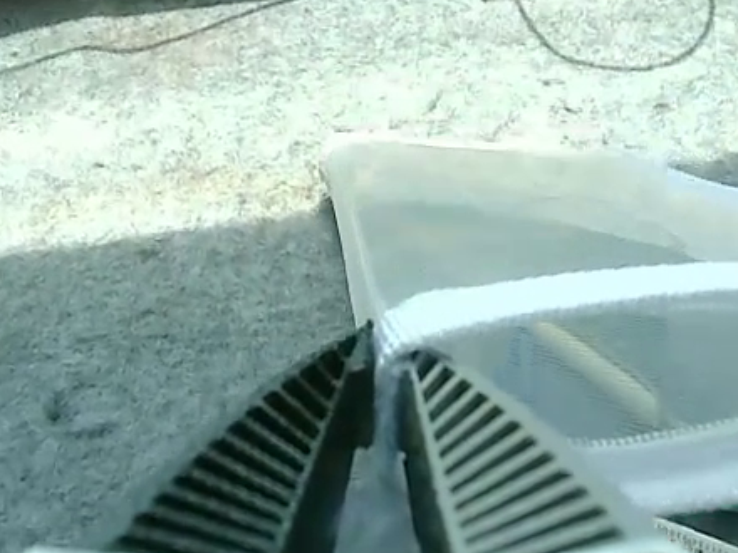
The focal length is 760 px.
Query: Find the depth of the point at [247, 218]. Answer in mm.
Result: It's 328 mm away.
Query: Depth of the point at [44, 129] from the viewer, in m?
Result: 0.357 m from the camera.
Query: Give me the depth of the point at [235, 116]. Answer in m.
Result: Somewhere near 0.353 m.
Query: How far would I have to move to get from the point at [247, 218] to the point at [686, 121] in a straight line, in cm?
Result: Looks like 20.2 cm.
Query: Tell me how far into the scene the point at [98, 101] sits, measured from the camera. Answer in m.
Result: Looks like 0.363 m.
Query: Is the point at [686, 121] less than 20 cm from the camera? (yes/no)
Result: no
